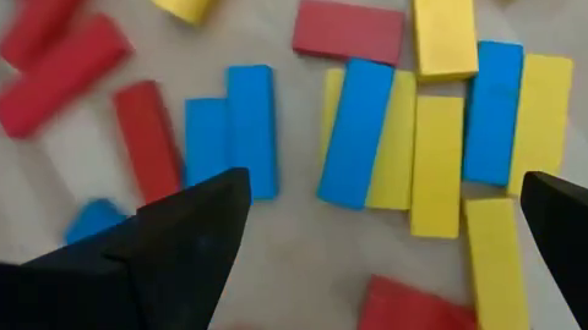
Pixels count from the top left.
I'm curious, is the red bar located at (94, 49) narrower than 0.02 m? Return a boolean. false
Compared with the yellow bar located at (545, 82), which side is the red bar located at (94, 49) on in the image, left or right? left
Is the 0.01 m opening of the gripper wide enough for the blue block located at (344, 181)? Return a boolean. false
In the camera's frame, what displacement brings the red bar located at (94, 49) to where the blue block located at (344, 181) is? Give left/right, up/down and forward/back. right 0.154 m, down 0.075 m, back 0.034 m
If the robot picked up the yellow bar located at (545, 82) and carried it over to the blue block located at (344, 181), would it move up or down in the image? down
